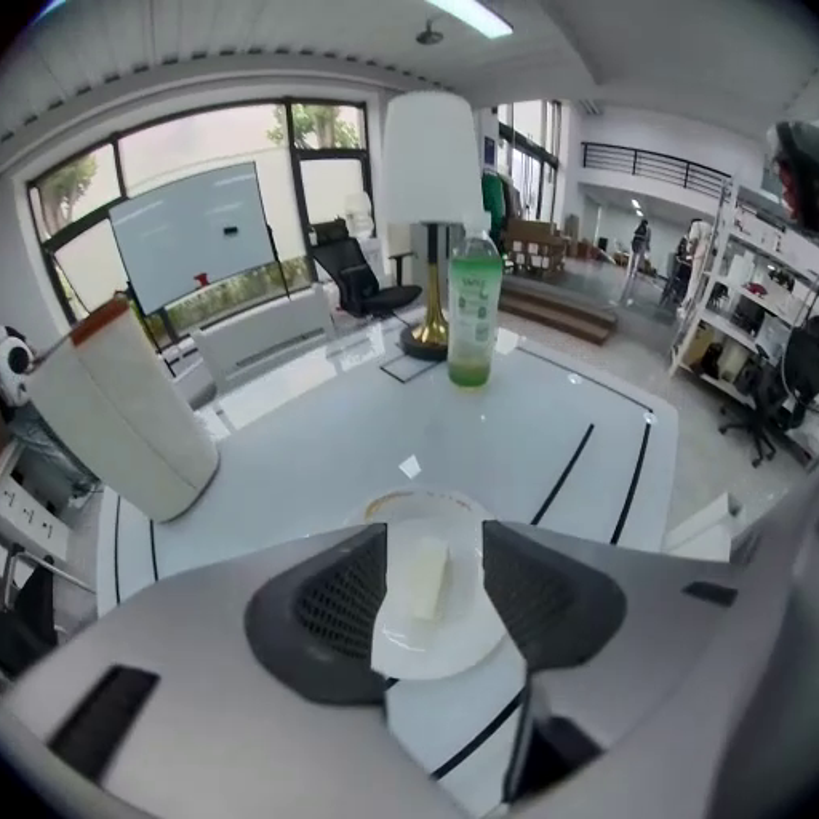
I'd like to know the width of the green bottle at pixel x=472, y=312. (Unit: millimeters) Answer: about 58 mm
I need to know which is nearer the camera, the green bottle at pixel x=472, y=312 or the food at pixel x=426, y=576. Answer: the food
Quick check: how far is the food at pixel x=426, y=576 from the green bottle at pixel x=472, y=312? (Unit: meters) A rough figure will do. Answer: about 0.28 m
